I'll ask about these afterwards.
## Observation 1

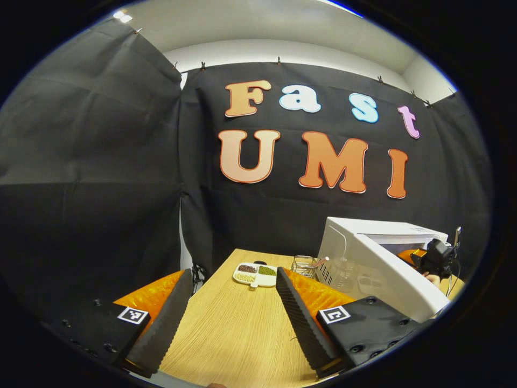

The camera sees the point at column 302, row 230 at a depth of 86 centimetres.
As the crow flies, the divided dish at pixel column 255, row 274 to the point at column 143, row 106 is 97 centimetres.
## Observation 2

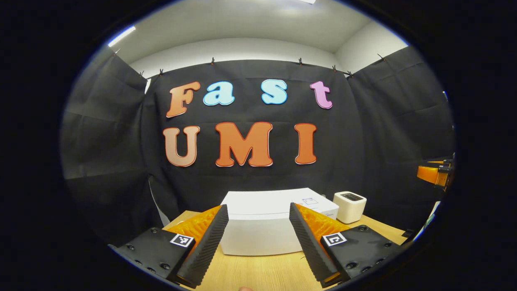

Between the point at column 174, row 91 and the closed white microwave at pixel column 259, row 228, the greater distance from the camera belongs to the point at column 174, row 91.
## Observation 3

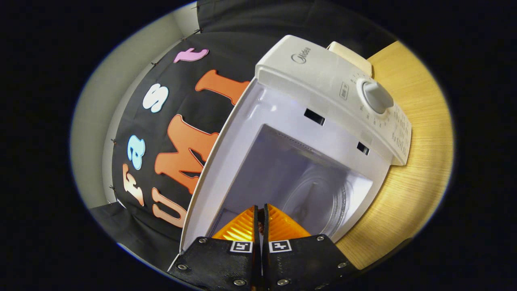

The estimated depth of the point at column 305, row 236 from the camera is 7 centimetres.
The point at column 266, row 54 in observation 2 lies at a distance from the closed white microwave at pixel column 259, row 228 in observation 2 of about 145 centimetres.
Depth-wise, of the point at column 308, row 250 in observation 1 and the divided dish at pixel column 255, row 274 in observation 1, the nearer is the divided dish at pixel column 255, row 274 in observation 1.
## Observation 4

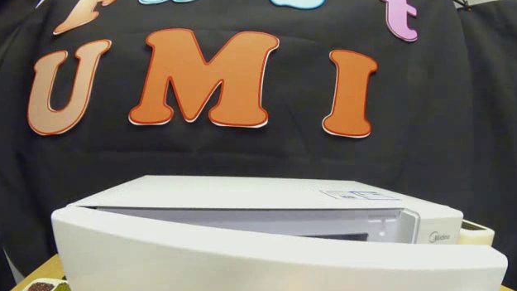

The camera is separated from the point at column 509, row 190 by 64 centimetres.
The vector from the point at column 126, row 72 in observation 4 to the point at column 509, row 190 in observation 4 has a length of 135 centimetres.
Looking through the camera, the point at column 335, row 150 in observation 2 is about 88 centimetres away.
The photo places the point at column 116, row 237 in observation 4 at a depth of 14 centimetres.
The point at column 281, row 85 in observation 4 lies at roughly 72 centimetres from the camera.
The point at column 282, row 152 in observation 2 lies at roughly 85 centimetres from the camera.
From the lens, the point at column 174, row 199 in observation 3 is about 57 centimetres away.
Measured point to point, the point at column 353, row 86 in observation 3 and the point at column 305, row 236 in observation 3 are 15 centimetres apart.
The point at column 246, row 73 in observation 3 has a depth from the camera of 60 centimetres.
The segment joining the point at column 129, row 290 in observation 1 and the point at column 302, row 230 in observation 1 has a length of 91 centimetres.
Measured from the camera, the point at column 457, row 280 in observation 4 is 10 centimetres away.
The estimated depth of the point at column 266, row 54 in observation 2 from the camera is 100 centimetres.
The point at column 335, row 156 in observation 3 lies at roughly 12 centimetres from the camera.
